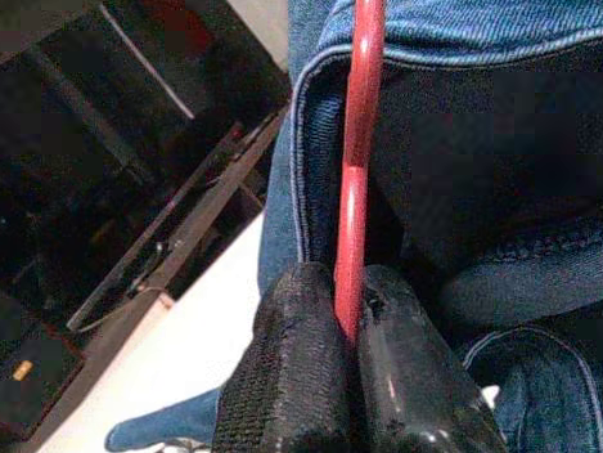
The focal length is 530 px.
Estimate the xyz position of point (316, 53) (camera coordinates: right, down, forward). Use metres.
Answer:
(0.003, -0.029, 0.091)

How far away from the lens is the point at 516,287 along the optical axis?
14.8cm

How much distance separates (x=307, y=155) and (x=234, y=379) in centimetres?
4.5

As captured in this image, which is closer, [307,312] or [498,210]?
[307,312]

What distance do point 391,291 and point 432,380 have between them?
0.076 ft

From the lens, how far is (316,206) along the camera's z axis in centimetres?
10.1

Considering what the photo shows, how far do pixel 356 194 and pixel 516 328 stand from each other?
0.12m

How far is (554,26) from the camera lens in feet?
0.30

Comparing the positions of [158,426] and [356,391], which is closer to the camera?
[356,391]

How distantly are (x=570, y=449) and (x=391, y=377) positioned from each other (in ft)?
0.51

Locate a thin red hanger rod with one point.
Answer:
[363, 115]

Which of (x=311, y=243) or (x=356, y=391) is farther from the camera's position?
(x=311, y=243)

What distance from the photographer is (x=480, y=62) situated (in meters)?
0.09

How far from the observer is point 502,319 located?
0.531 feet

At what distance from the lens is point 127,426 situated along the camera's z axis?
0.37m

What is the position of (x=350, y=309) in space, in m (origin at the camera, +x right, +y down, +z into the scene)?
(0.007, 0.012, 0.077)

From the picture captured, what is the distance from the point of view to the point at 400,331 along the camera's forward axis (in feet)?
0.23

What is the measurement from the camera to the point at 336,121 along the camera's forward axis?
0.10 meters
